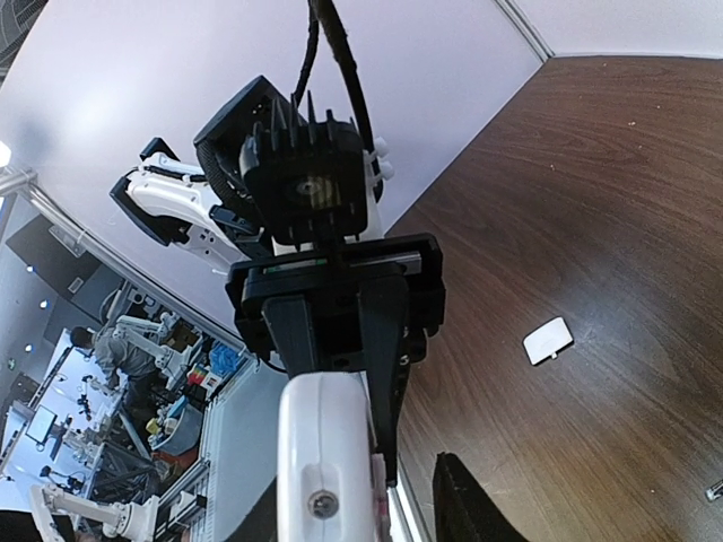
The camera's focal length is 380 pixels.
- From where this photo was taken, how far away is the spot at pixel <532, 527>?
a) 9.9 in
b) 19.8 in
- a)
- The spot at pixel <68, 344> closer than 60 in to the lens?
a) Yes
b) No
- b)
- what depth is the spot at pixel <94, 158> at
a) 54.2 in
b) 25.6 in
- b)
